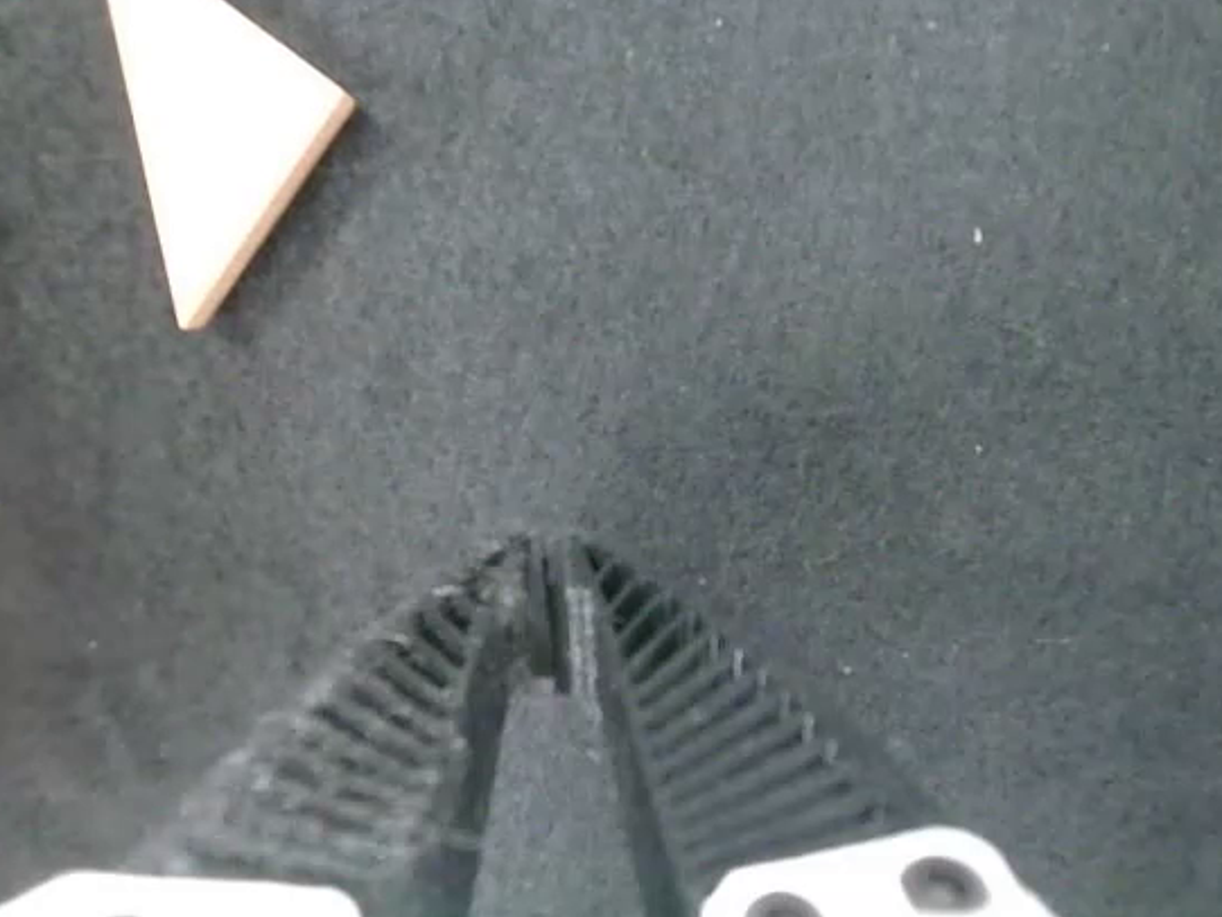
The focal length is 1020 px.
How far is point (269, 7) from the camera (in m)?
0.125
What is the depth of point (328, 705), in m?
0.094
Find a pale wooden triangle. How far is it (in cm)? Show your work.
Location: (199, 114)
Edge pixels: (131, 119), (325, 76)
Size in the image = √((325 − 131)² + (119 − 76)²) = 199 px
True size ≈ 2.3 cm
Distance from the camera = focal length × true size ÷ size in the image = 1020 × 2.3 ÷ 199 = 11.8 cm
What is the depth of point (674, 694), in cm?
9.7
